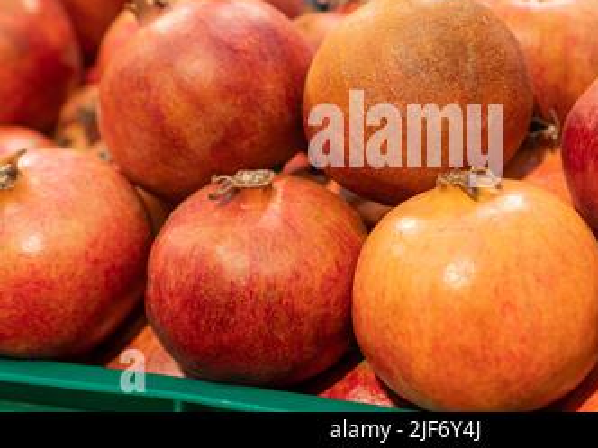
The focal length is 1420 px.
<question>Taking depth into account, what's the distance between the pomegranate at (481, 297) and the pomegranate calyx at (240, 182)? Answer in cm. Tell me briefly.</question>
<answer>Close to 11.3 cm.</answer>
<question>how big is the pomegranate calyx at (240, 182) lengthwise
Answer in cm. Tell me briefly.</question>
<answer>It's 2.6 cm long.</answer>
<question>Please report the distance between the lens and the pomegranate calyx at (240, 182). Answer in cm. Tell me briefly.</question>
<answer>The depth is 54.2 cm.</answer>
